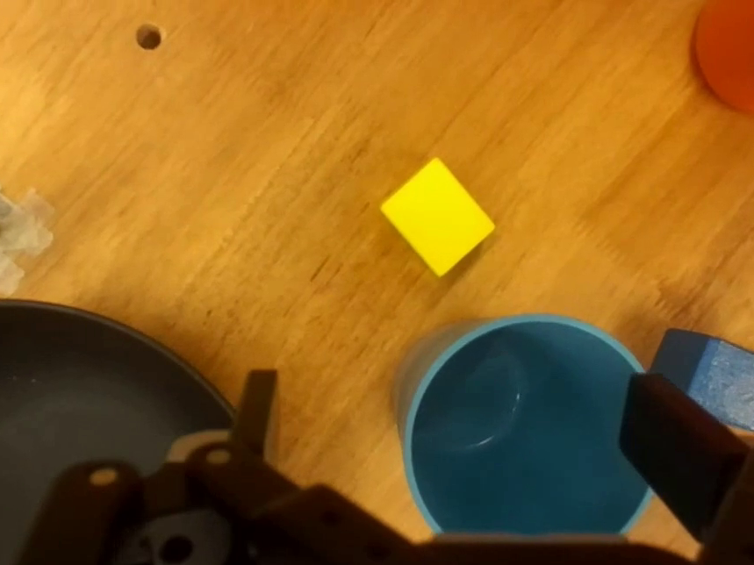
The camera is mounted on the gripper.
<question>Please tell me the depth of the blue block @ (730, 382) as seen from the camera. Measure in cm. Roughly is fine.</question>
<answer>25 cm.</answer>
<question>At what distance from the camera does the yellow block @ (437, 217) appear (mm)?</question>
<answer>236 mm.</answer>
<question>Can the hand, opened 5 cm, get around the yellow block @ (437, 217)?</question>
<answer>Yes.</answer>
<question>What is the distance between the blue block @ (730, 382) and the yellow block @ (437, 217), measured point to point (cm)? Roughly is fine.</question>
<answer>13 cm.</answer>
